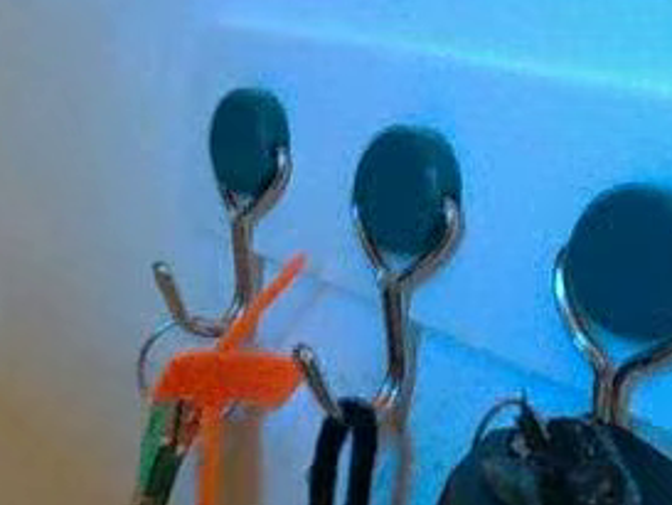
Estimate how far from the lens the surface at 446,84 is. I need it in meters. 0.143
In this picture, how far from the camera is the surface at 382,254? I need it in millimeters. 145
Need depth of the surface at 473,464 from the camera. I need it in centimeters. 9.3
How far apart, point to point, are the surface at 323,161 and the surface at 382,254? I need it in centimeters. 2.5
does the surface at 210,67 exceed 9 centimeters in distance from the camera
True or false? true
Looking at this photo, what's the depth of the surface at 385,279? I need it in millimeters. 144
